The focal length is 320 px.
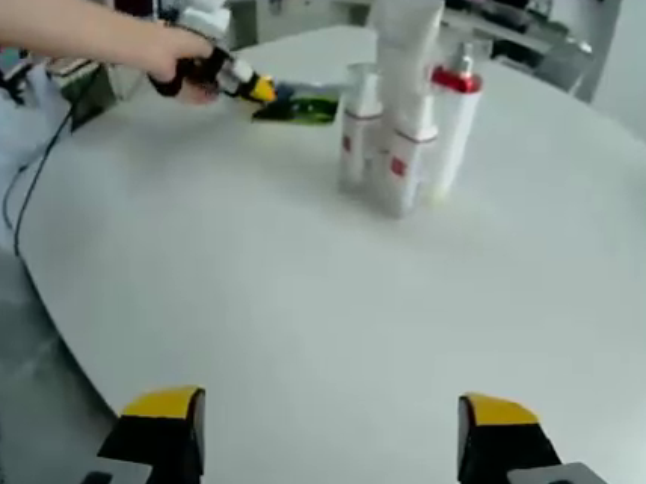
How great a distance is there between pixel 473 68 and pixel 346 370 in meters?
0.242

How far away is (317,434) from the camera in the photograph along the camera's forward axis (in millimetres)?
160

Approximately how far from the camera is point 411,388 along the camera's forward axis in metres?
0.180

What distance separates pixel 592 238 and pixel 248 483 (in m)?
0.404

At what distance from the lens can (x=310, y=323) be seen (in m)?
0.211

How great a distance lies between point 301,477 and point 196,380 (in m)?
0.089

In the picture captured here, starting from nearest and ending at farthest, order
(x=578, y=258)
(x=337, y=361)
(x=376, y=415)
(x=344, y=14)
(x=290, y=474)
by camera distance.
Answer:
(x=290, y=474), (x=376, y=415), (x=337, y=361), (x=578, y=258), (x=344, y=14)

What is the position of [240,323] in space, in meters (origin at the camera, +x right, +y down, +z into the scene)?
(-0.056, 0.056, 0.209)

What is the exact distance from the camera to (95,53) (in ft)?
0.732

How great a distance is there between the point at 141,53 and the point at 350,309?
0.327 m

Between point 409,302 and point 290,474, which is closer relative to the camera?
point 290,474

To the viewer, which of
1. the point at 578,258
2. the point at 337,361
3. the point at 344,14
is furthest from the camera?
the point at 344,14

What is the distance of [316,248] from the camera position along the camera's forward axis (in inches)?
10.09

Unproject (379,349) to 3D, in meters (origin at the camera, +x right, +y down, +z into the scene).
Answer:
(0.037, 0.070, 0.198)

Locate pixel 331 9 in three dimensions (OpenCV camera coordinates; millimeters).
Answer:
(74, -1924, 2133)

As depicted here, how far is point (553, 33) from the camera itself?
2243 mm

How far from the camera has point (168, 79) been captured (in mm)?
301

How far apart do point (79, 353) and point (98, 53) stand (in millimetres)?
288

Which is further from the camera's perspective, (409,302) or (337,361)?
(409,302)

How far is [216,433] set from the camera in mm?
157

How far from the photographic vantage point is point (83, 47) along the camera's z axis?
8.19 inches

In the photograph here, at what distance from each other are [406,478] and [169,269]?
0.749 feet

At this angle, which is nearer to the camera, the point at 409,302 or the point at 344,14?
the point at 409,302
